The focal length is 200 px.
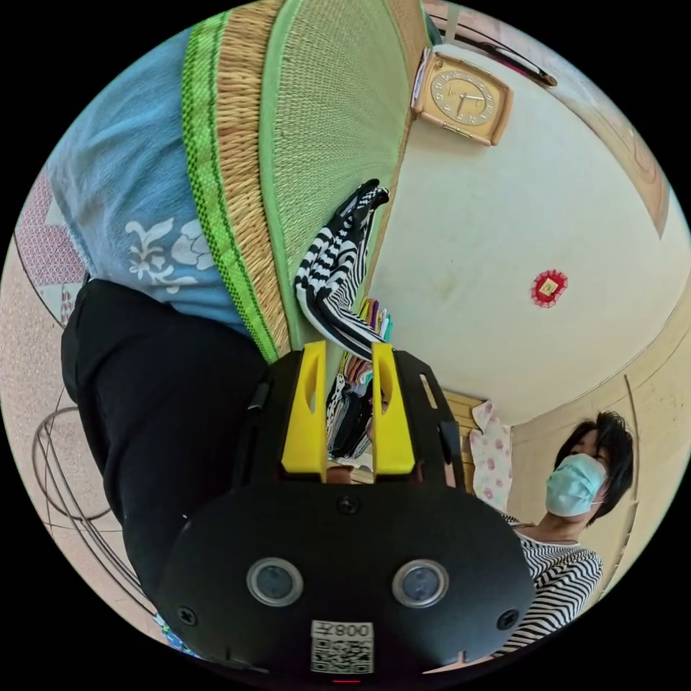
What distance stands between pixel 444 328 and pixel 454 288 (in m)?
0.404

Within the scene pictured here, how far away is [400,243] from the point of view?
1.122 m

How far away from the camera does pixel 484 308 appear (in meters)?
1.260

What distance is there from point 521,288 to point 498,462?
6.426 ft

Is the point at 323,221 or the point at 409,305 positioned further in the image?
the point at 409,305

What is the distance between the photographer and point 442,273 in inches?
46.19

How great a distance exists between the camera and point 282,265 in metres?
0.170

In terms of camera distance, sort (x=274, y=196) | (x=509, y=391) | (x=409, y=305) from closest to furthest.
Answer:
(x=274, y=196), (x=409, y=305), (x=509, y=391)

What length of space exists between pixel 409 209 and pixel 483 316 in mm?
939

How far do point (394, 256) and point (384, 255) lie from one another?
6.2 cm

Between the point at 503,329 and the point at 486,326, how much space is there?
6.21 inches

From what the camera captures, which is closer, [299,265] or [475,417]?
[299,265]

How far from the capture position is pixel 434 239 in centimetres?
101.6

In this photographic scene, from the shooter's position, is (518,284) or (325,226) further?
(518,284)

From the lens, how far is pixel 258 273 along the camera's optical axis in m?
0.147

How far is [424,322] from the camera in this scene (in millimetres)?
1571

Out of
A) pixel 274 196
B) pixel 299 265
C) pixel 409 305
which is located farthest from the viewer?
pixel 409 305

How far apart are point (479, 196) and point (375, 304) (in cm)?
91.1

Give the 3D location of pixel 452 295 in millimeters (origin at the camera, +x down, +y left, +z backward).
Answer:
(-395, -737, -1279)

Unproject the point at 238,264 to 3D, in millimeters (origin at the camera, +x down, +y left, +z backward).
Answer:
(-61, 76, -122)

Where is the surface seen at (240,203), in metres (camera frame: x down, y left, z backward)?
(-0.091, 0.065, -0.094)

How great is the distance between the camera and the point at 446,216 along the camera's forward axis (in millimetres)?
879

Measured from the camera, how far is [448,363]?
187.7cm
